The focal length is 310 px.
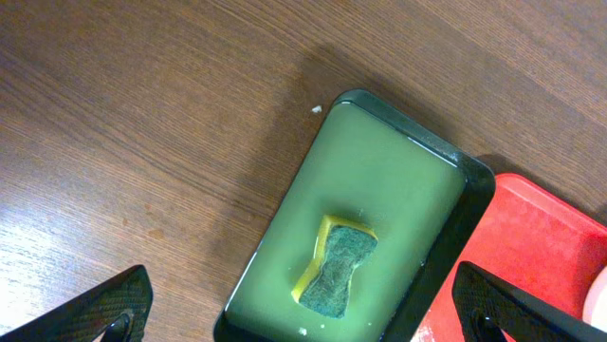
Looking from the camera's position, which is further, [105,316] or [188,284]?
[188,284]

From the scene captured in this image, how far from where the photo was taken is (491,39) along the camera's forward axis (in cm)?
32.8

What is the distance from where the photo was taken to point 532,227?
0.360 meters

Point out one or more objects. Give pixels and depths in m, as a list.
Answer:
- sponge (339, 266): 0.299 m

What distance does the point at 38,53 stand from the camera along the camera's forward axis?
0.265 metres

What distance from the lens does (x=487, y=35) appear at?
32.7 centimetres

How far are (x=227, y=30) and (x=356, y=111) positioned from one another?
145 mm

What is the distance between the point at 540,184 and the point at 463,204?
0.112 meters

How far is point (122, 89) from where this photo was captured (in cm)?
27.8

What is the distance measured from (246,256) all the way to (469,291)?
0.837ft

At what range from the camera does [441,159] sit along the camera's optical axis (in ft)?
1.078

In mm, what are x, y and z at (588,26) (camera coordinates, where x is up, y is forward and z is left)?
(163, 344, -319)

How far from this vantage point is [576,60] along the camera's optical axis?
1.136 ft

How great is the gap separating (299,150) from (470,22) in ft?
0.745

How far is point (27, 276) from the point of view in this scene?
28.3 cm

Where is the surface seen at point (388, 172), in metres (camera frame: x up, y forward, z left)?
(-0.001, 0.322, -0.087)

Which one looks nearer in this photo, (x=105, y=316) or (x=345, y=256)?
(x=105, y=316)
